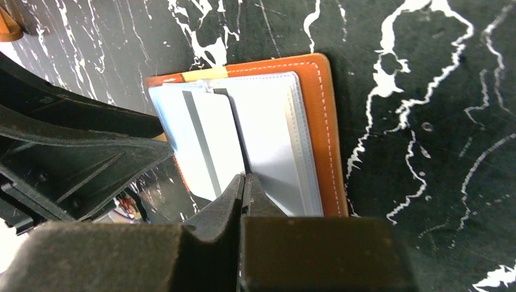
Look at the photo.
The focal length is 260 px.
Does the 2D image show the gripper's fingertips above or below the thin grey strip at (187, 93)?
below
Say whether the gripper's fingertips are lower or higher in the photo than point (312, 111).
lower
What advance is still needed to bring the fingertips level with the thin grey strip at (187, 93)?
approx. 0.048 m
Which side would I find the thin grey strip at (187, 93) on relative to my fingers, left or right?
left
